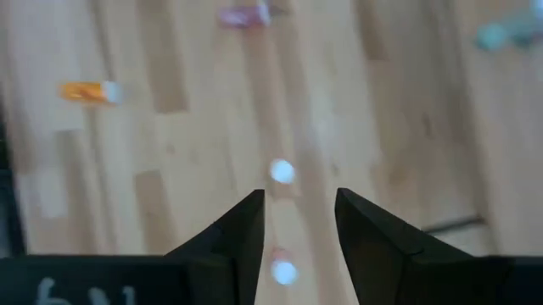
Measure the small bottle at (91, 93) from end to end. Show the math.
Physical span ~ 7.6 cm
Edge pixels: (59, 93), (120, 93)
Apparent span = 120 - 59 = 61 px
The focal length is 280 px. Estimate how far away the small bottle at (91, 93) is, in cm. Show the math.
Depth = focal length * physical span / apparent span = 280 * 7.6 / 61 = 34.9 cm
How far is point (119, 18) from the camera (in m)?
0.37
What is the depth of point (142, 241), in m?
0.37
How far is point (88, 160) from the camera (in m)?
0.36
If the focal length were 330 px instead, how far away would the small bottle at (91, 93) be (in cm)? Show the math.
Depth = focal length * physical span / apparent span = 330 * 7.6 / 61 = 41.1 cm
